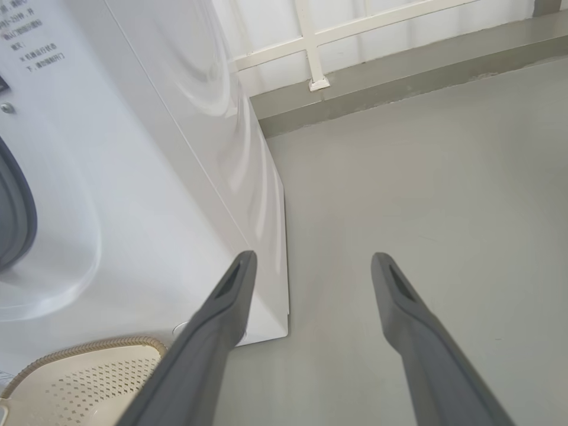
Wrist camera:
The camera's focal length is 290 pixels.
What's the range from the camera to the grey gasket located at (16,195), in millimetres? 283 millimetres
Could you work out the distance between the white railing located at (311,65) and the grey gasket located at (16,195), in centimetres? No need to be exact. 90 centimetres
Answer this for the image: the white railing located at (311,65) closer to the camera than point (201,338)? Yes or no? No
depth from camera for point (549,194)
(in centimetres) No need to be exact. 50 centimetres
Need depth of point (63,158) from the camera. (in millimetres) 253 millimetres
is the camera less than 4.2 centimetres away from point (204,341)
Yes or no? No
